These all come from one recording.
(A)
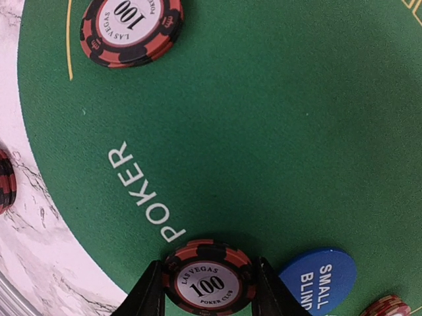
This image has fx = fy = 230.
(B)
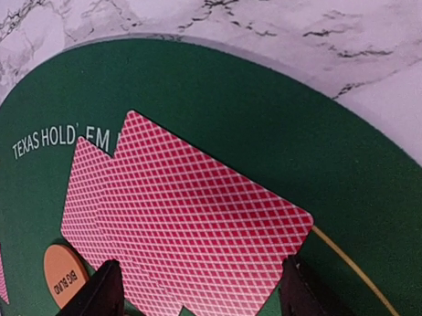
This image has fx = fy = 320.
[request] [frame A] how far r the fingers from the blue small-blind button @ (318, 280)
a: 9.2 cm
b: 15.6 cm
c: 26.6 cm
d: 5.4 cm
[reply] d
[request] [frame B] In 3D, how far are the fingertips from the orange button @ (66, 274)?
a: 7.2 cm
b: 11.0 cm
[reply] b
